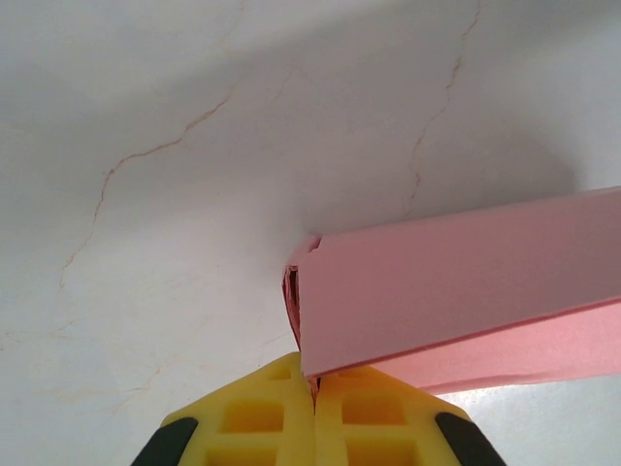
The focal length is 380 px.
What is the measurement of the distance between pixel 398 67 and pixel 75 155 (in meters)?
0.172

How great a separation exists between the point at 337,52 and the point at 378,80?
0.026 meters

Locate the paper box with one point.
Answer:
[456,282]

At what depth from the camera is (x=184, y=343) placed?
195mm

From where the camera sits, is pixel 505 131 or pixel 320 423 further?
pixel 505 131

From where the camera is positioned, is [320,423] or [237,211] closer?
[320,423]

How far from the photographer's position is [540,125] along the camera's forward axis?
0.670 feet

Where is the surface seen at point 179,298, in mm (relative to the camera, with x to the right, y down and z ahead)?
(-67, 34, 195)

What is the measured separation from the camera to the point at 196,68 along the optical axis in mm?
193

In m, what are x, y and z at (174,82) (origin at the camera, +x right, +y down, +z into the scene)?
(-0.070, -0.076, 0.193)

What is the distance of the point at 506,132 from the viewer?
203 millimetres

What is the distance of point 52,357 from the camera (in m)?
0.192

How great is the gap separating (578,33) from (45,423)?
347 millimetres

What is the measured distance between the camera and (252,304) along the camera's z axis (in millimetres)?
197

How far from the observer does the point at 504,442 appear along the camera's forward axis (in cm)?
20.6

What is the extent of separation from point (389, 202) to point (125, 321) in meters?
0.149

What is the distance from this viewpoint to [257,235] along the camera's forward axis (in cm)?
19.6
